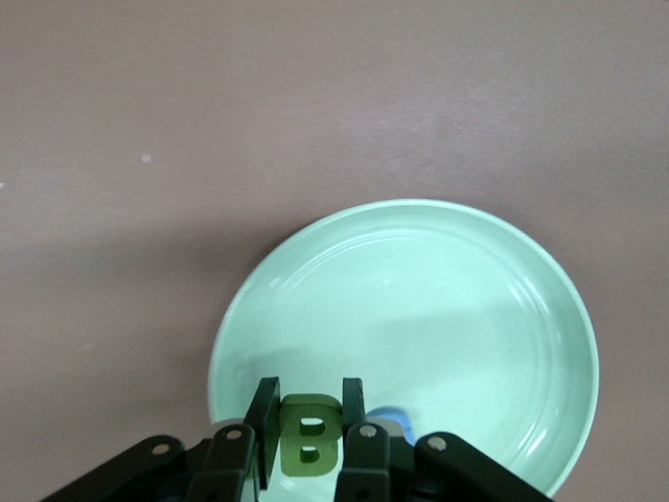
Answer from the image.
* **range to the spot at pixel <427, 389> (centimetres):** 22.5
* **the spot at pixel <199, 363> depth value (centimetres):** 22.3
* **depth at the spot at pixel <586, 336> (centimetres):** 19.9
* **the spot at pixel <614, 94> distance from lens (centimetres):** 20.7
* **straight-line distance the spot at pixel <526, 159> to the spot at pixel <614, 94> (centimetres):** 5.5
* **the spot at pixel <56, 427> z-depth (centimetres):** 22.7
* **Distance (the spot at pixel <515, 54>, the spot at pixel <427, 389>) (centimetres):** 18.3
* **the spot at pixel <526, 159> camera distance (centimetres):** 21.2
